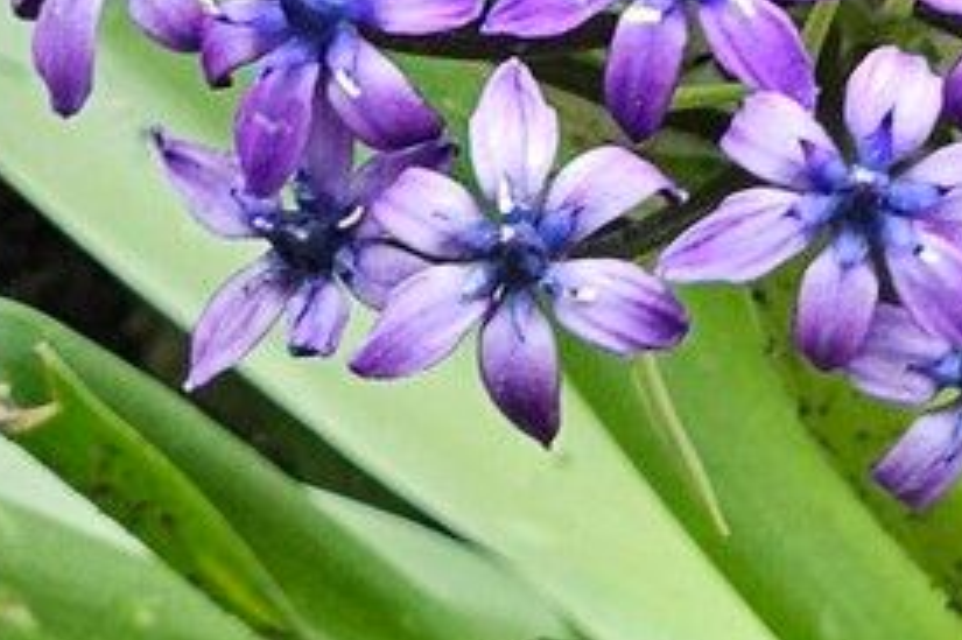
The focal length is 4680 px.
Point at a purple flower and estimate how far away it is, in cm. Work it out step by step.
Position in the image: (519, 260)
Edges: (484, 386), (550, 106)
Apparent size = √((550 - 484)² + (386 - 106)²) = 288 px
Real size ≈ 2.0 cm
Distance = focal length · real size / apparent size = 4680 · 2.0 / 288 = 32.5 cm
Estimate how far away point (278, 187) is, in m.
0.334
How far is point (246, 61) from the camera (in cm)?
33.5
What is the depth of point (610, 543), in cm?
45.5
